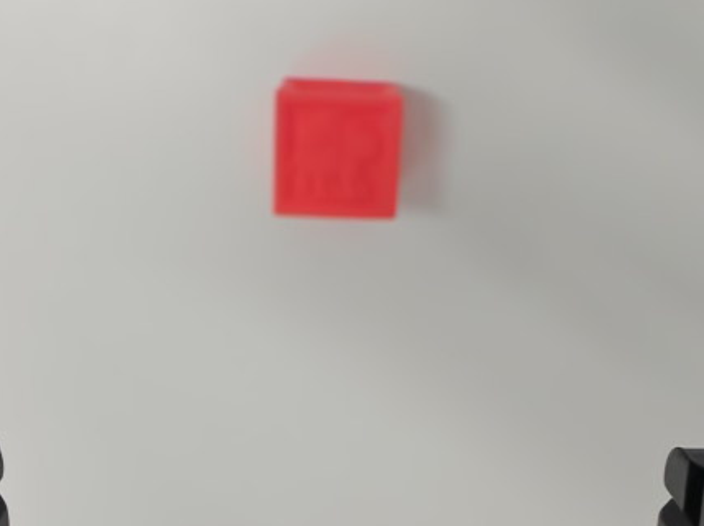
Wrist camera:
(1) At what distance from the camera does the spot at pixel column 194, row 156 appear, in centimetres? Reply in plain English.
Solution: Along the camera's viewing axis, the spot at pixel column 194, row 156 is 41.0 centimeters out.
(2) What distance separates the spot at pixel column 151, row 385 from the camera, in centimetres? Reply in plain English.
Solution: The camera is separated from the spot at pixel column 151, row 385 by 44.9 centimeters.
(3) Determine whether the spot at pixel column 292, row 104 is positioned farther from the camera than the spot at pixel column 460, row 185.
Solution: no
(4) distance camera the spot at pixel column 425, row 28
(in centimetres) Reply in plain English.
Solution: The spot at pixel column 425, row 28 sits 39.3 centimeters from the camera.
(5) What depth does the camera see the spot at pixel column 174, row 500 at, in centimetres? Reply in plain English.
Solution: The depth of the spot at pixel column 174, row 500 is 47.2 centimeters.
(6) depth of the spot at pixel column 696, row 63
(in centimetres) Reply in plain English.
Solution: The depth of the spot at pixel column 696, row 63 is 39.9 centimeters.
